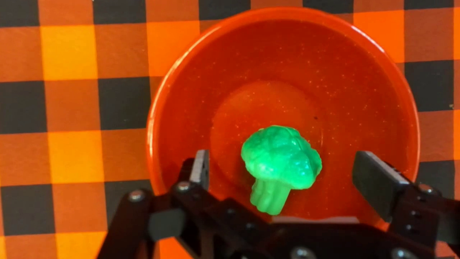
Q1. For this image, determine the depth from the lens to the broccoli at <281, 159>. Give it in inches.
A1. 6.4

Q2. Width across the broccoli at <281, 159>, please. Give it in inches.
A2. 1.8

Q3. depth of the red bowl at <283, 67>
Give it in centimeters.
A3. 19.6

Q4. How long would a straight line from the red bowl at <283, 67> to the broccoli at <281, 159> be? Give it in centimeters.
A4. 7.3

